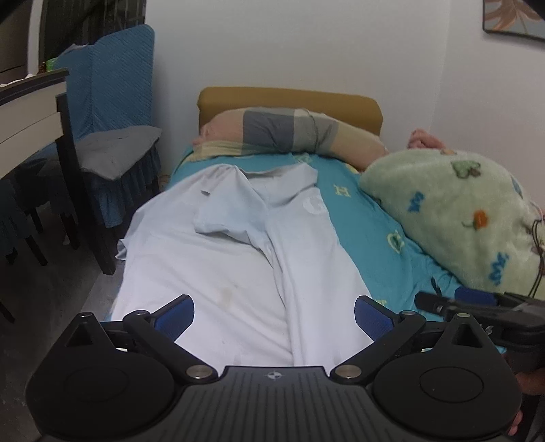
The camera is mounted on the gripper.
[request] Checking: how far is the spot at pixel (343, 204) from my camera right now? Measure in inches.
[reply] 22.9
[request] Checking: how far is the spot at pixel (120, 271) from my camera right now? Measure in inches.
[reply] 34.1
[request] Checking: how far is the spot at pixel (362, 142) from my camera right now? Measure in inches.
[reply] 31.0
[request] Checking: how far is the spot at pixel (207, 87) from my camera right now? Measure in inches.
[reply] 37.9
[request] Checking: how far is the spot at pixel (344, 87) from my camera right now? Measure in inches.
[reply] 40.8
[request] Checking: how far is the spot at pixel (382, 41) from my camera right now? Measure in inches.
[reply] 34.2
